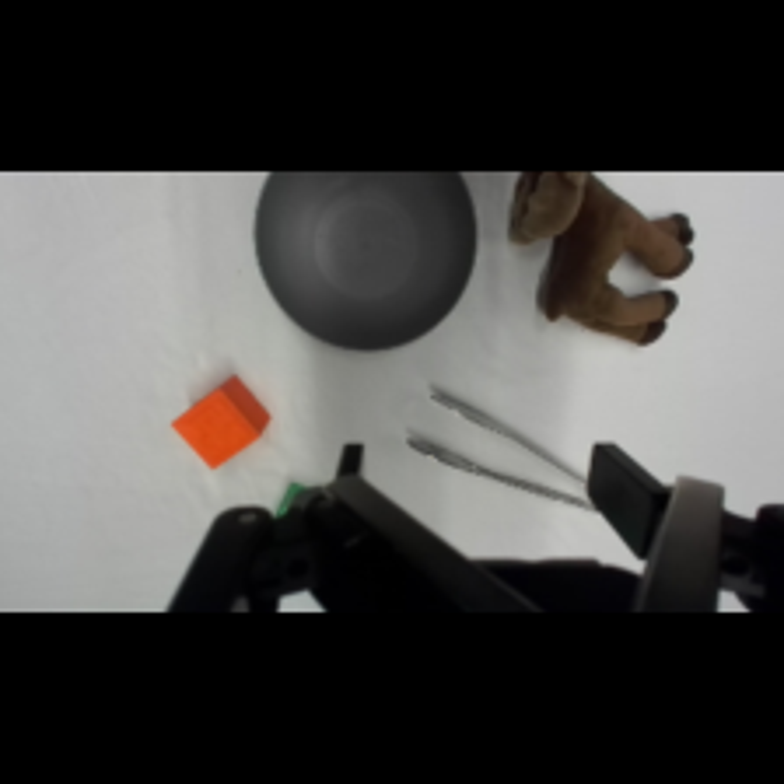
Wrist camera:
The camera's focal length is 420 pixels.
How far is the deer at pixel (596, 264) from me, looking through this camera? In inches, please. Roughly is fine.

14 in from the camera.

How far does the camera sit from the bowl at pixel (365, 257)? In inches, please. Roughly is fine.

About 15 in.

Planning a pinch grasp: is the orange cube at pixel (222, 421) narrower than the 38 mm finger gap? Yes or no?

No

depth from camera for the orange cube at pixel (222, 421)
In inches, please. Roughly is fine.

Estimated at 15 in.

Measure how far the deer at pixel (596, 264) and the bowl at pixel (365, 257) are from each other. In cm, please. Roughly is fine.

I'd say 20 cm.

